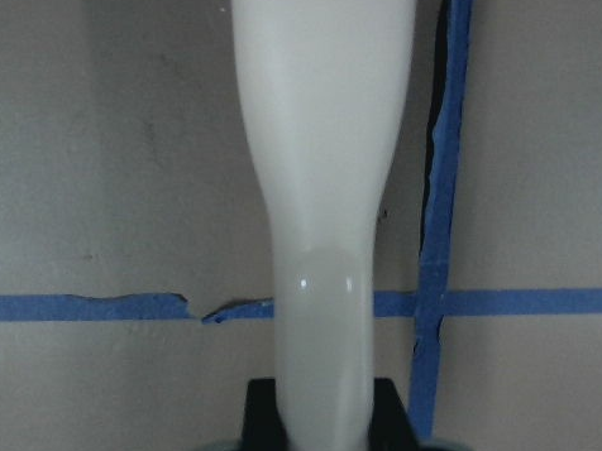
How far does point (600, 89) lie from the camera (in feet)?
0.598

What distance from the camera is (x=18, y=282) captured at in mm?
194

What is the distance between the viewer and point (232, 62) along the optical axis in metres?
0.173

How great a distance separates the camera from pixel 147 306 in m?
0.200

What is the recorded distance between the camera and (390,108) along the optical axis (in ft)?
0.416

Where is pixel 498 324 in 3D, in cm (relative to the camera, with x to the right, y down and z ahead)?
(7.0, 3.5, 21.0)

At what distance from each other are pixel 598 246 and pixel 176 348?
0.489 ft

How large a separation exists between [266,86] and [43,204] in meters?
0.101

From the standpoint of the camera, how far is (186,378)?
8.30 inches

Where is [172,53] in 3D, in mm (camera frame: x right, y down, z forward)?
(-38, -51, 171)

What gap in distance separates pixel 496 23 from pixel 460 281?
0.085 m

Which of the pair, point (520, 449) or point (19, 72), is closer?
point (19, 72)

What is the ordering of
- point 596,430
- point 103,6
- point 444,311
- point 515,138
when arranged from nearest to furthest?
point 103,6 < point 515,138 < point 444,311 < point 596,430

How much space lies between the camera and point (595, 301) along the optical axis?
0.209 meters

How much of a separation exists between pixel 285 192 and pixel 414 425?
5.26 inches

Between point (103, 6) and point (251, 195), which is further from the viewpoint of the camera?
point (251, 195)

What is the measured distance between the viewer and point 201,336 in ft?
0.673

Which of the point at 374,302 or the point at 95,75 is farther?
the point at 374,302

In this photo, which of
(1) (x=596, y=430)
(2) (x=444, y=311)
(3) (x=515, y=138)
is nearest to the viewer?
(3) (x=515, y=138)

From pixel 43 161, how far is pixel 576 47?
0.167 metres

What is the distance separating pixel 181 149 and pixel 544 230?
0.123 meters

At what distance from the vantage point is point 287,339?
0.134 m

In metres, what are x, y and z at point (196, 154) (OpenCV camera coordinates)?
(-0.033, -0.022, 0.182)
